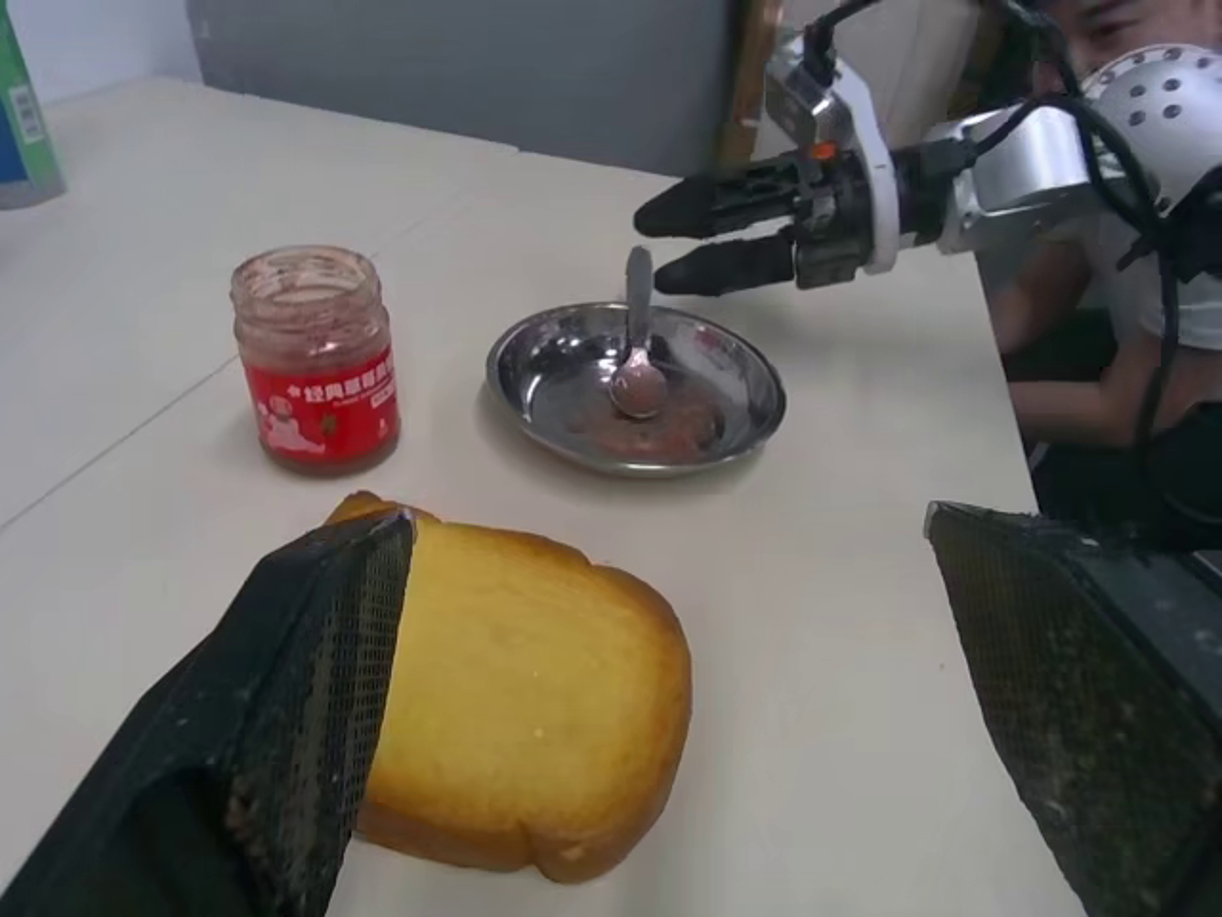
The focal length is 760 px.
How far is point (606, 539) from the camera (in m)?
0.305
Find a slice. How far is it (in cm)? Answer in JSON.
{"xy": [516, 705], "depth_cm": 21.7}
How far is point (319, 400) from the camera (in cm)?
29.0
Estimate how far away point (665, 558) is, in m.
0.300
